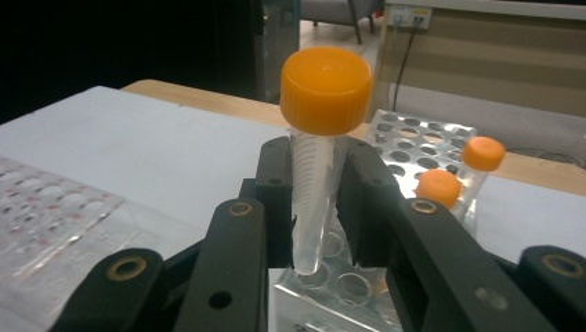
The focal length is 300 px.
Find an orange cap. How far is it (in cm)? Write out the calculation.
Location: (326, 78)
Endpoints: (281, 91), (369, 91)
Size in pixels = 369 − 281 = 88 px
Actual size ≈ 1.8 cm
Depth = focal length × actual size ÷ size in pixels = 300 × 1.8 ÷ 88 = 6.1 cm
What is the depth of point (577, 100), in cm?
119.1
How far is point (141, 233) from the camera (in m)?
0.290
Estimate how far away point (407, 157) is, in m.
0.267
